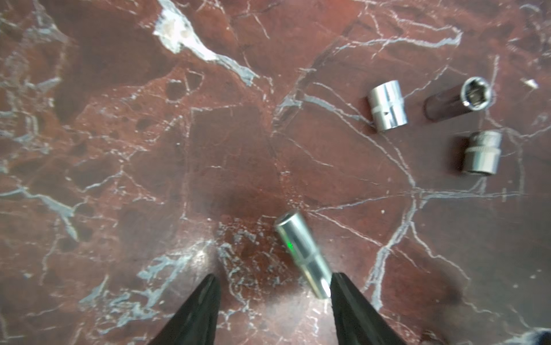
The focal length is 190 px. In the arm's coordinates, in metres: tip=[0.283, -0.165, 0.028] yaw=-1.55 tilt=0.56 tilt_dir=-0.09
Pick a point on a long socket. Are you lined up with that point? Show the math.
Long socket: pixel (302, 254)
Going straight down, the gripper lands at: (273, 272)
Offset right in the picture: about 0.014 m
Offset up in the picture: about 0.011 m
Picture right, in the arm's axes = (cos(yaw), sin(yaw)) = (cos(-1.55), sin(-1.55)) = (0.021, -1.000)
Picture up, in the arm's axes = (-sin(yaw), cos(yaw)) = (1.000, 0.021)
Move = offset right * picture right + offset up * picture up = 0.014 * (0.021, -1.000) + 0.011 * (1.000, 0.021) = (0.011, -0.014) m
New position = tip + move = (0.283, -0.165) + (0.011, -0.014) = (0.294, -0.179) m
Distance to move = sqrt(0.011^2 + (-0.014)^2) = 0.018 m
Lined up (within 0.02 m)? 0.018 < 0.02, so yes
